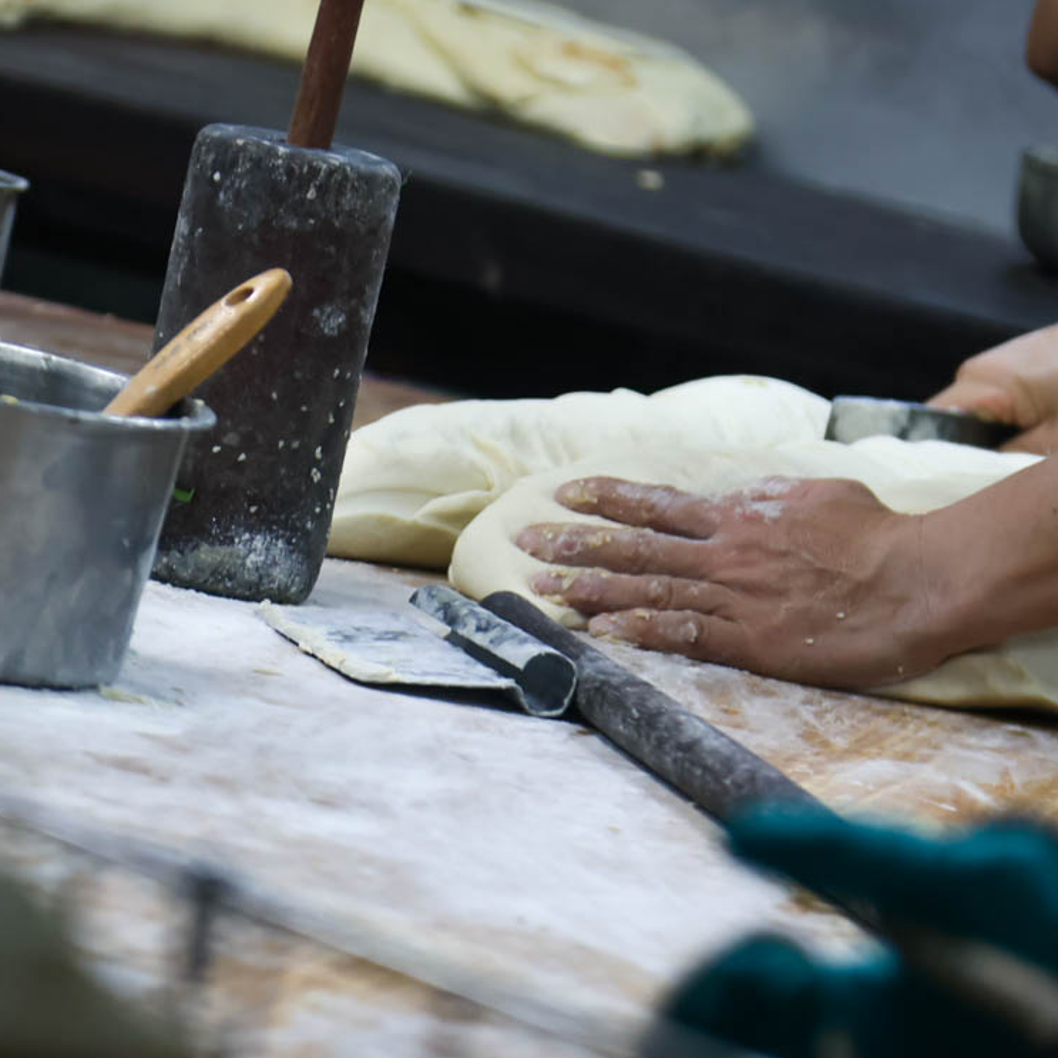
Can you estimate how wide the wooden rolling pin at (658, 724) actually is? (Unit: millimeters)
around 29 mm
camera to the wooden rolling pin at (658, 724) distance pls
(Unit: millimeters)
around 1142 mm
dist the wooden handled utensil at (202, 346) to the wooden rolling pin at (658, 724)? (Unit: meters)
around 0.243 m
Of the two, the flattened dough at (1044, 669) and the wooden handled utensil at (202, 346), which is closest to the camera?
the wooden handled utensil
